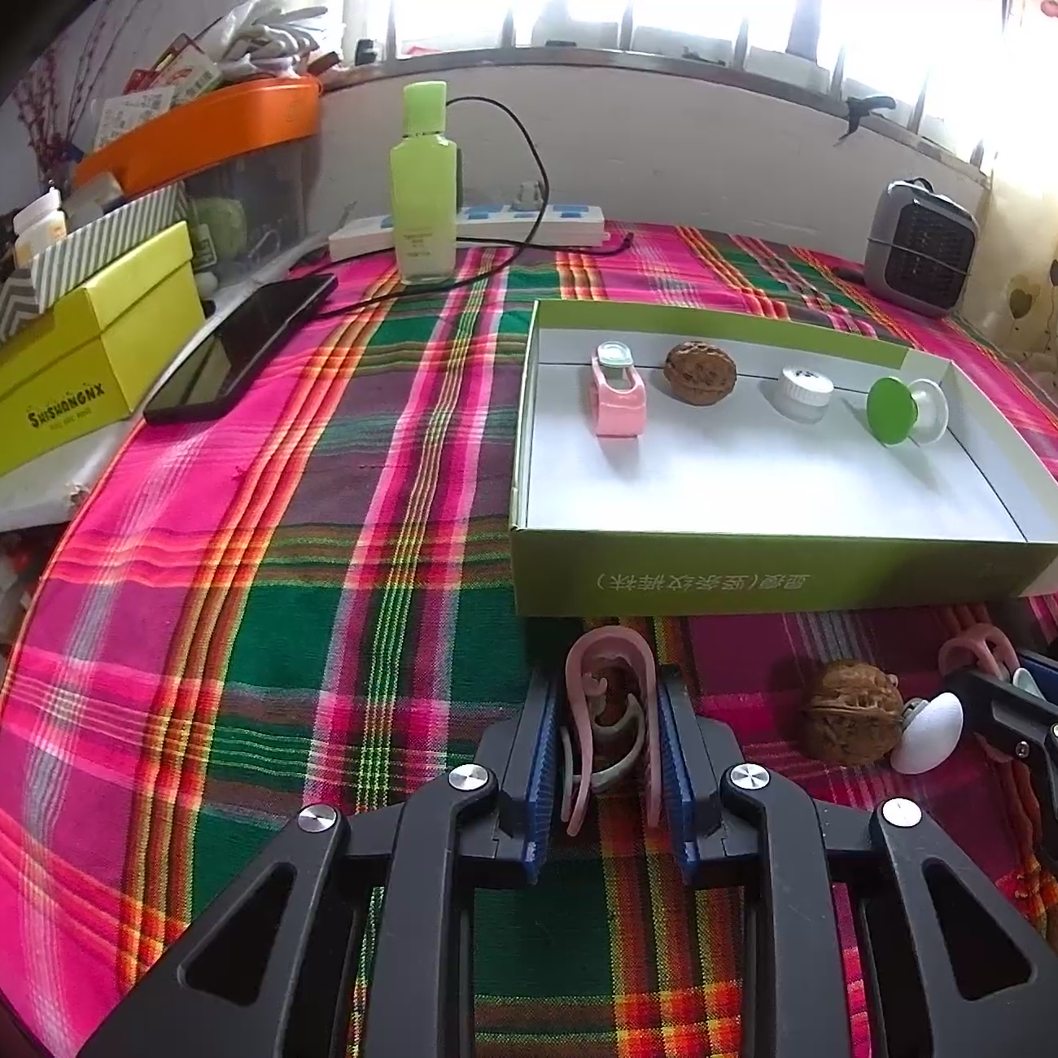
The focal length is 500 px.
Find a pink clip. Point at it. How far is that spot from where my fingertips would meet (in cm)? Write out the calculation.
Where the fingertips would meet: pixel (604, 684), depth ≈ 13.1 cm
Pink clip: pixel (616, 409), depth ≈ 18.6 cm
Ahead = object depth − fingertip depth = 18.6 − 13.1 = 5.5 cm
Right of the fingertips ≈ 0.5 cm
Down from the fingertips ≈ -9.0 cm
Total distance = √(ahead² + right² + down²) = √(5.5² + 0.5² + (-9.0)²) = 10.6 cm
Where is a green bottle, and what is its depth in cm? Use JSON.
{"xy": [422, 163], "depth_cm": 24.0}
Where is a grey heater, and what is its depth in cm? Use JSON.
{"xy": [924, 237], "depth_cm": 34.0}
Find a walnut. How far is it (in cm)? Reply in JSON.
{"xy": [697, 369], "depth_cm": 20.1}
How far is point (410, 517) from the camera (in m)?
0.164
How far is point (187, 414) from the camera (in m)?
0.192
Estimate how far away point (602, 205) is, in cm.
50.9
